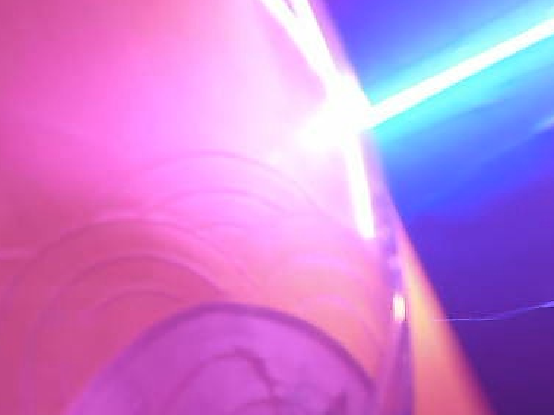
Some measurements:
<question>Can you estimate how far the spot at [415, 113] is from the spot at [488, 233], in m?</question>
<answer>The spot at [415, 113] lies at a distance from the spot at [488, 233] of about 0.356 m.</answer>
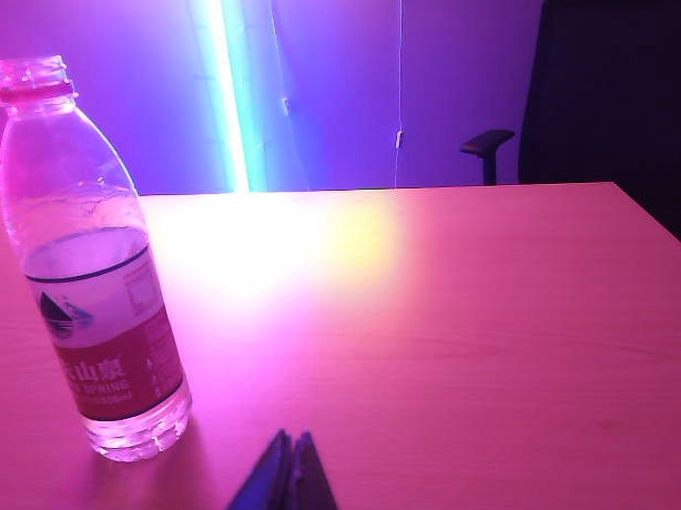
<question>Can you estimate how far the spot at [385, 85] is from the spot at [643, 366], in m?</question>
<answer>The spot at [385, 85] lies at a distance from the spot at [643, 366] of about 1.554 m.</answer>
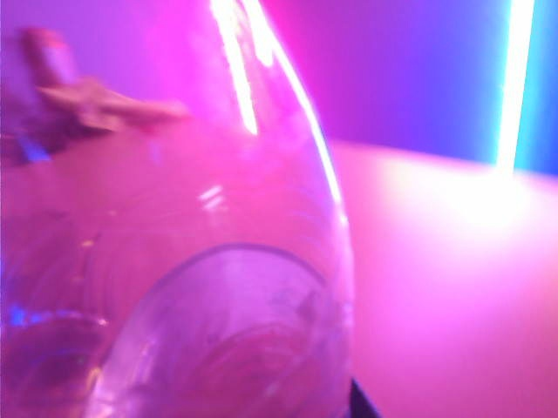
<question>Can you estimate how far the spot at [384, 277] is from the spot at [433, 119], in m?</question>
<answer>The spot at [384, 277] lies at a distance from the spot at [433, 119] of about 1.535 m.</answer>
